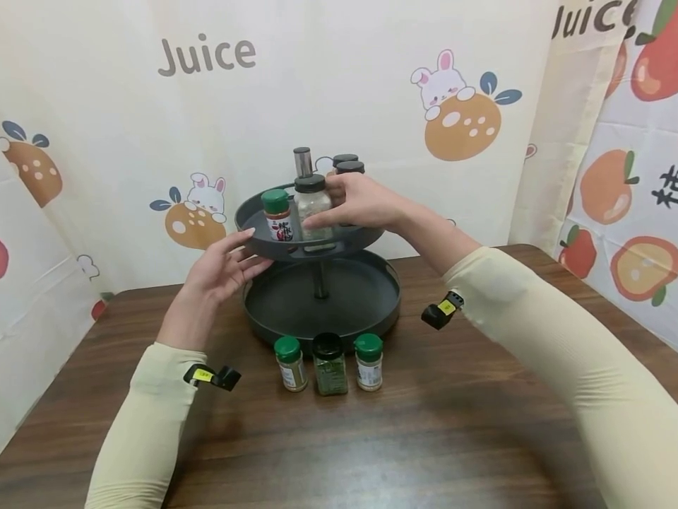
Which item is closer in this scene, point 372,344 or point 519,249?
point 372,344

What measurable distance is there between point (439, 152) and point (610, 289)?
408 millimetres

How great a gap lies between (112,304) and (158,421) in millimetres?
513

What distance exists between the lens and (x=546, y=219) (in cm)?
75.5

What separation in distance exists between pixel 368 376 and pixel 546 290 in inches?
9.94

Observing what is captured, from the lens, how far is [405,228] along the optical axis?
0.392 meters

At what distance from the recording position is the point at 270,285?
71.6 centimetres

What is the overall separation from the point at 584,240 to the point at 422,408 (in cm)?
47.9

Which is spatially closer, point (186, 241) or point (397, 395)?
point (397, 395)

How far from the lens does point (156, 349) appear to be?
0.373 meters

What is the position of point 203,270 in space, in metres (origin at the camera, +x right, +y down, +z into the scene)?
(-0.176, 0.023, 0.411)

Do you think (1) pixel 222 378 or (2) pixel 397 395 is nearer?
(1) pixel 222 378

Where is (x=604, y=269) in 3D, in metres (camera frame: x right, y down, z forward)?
(0.472, 0.029, 0.642)

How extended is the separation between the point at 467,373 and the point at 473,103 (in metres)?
0.509

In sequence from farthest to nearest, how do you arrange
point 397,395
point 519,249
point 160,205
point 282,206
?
1. point 519,249
2. point 160,205
3. point 397,395
4. point 282,206

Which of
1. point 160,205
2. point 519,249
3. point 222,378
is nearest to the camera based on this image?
point 222,378

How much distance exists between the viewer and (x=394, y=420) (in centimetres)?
45.7

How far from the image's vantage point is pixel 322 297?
0.648 m

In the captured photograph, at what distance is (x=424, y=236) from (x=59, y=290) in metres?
0.649

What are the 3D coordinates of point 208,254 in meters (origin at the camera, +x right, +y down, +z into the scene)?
(-0.173, -0.001, 0.419)

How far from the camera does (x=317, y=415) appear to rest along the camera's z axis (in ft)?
1.515

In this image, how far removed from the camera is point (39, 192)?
581 millimetres

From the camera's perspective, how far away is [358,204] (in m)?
0.409
